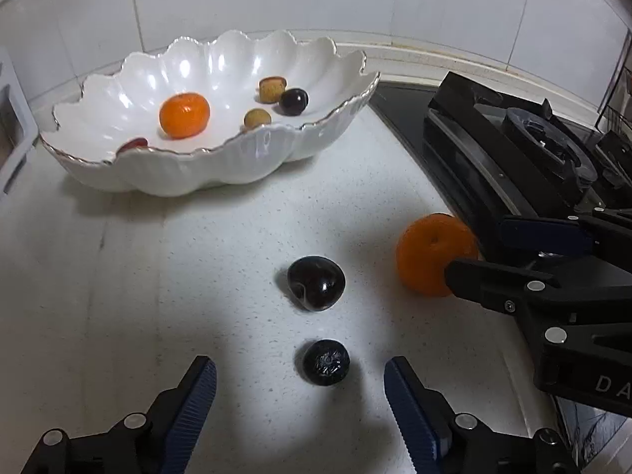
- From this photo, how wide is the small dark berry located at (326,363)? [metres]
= 0.022
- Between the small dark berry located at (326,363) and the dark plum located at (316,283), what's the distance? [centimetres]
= 3.8
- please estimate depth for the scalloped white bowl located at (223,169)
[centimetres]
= 15.8
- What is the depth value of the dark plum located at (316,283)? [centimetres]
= 14.8
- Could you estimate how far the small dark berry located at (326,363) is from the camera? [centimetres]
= 13.5
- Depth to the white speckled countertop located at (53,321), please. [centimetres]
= 15.2
